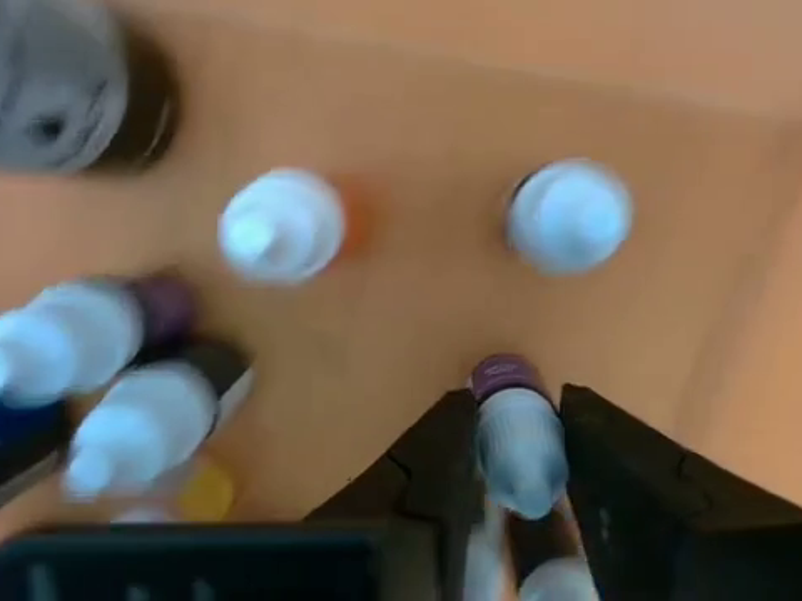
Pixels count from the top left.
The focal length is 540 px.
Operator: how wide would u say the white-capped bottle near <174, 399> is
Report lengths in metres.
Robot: 0.019m
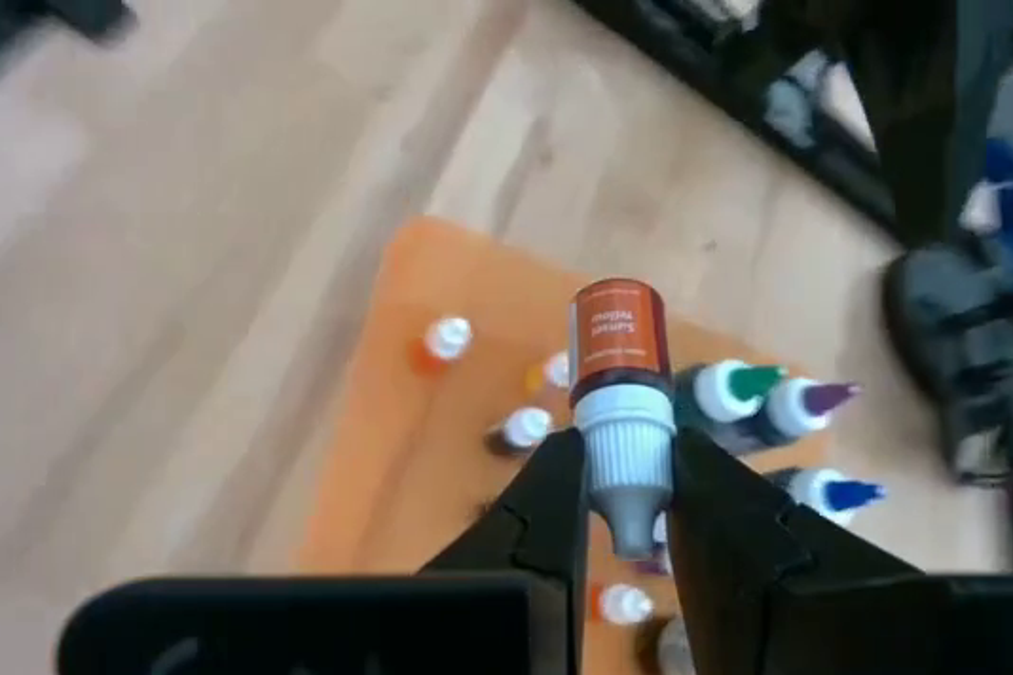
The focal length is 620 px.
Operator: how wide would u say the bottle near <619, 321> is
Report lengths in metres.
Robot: 0.015m
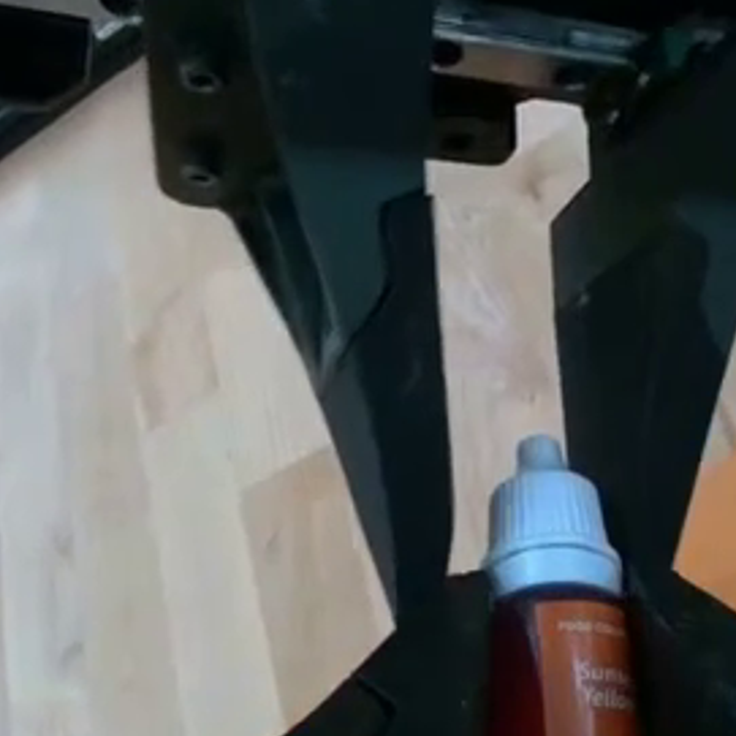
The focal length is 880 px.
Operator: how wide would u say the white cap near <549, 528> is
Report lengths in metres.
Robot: 0.013m
